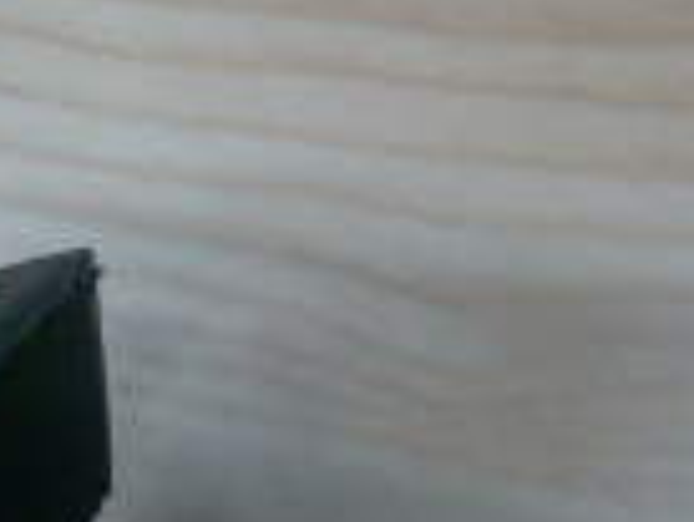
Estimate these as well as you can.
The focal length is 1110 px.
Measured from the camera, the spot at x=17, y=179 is 137 millimetres away.
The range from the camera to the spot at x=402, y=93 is 140 millimetres.
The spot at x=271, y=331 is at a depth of 124 millimetres.
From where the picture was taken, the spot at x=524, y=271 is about 126 millimetres away.
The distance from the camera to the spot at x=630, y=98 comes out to 138 millimetres.
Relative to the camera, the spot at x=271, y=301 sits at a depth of 126 millimetres.
